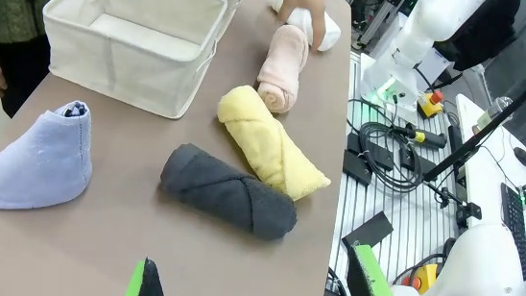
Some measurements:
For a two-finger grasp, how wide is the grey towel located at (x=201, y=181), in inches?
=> 2.8 in
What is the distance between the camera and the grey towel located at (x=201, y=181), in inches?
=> 19.0 in
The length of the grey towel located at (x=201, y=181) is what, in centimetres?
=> 20.7 cm
